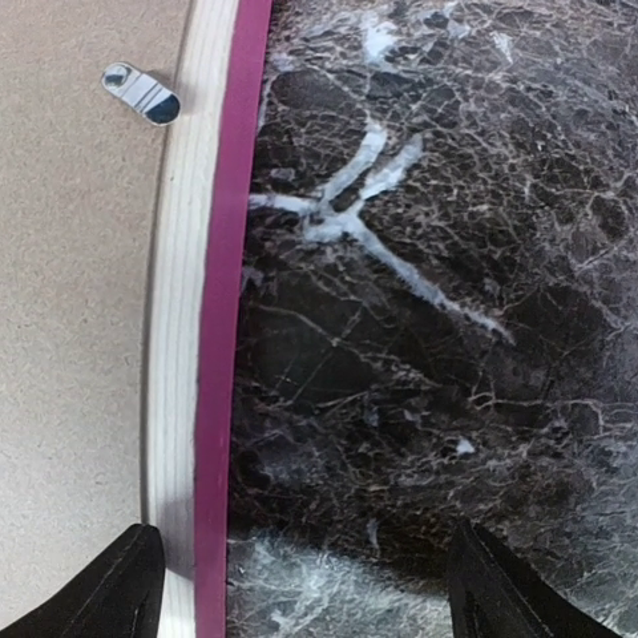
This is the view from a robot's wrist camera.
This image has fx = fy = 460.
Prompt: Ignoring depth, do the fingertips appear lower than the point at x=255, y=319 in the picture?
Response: Yes.

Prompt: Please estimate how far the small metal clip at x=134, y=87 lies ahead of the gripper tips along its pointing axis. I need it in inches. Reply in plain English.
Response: The forward offset of the small metal clip at x=134, y=87 from the gripper's fingertips along the gripper's pointing direction is 2.0 in.

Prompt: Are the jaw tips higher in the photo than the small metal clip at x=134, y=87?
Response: No.

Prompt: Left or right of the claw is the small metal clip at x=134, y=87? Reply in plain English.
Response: To reach the small metal clip at x=134, y=87, the hand has to go left.

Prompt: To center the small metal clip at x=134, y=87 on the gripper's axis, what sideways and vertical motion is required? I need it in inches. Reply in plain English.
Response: To center the small metal clip at x=134, y=87 on the tool axis, the gripper moves 1.7 in to the left and 3.8 in up.

